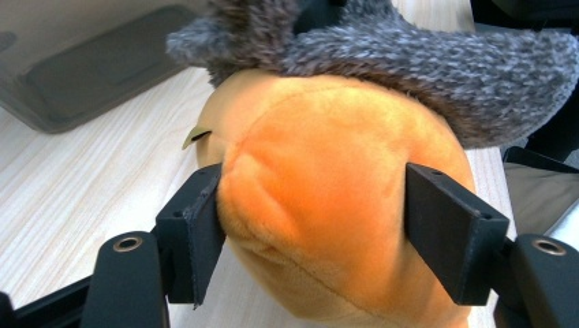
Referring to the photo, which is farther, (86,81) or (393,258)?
(86,81)

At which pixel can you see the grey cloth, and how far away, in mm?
(410, 55), 97 mm

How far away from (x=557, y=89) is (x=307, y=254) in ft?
0.353

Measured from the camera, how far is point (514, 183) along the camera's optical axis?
0.306 metres

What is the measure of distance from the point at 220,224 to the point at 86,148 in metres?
0.208

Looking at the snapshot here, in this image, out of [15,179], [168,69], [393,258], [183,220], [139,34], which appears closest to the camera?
[183,220]

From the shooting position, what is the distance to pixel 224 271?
6.94 inches

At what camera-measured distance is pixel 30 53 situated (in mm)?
311

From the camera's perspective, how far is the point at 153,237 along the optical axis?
0.066 m

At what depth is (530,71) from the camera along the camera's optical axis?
10.4 cm

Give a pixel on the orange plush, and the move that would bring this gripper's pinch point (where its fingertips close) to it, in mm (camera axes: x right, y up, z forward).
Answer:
(328,198), offset (0, -3, -33)

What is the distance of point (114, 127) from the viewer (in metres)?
0.246

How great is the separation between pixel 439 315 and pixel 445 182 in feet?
0.153

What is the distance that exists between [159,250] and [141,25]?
0.340 meters

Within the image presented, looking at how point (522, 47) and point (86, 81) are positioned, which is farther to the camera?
point (86, 81)

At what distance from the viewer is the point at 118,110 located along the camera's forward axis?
25.8 cm

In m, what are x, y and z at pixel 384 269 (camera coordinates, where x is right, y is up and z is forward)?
(0.028, -0.031, 0.086)

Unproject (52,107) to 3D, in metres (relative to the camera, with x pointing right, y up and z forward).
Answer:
(-0.206, 0.049, 0.257)

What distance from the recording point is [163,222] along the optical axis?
6.5 cm
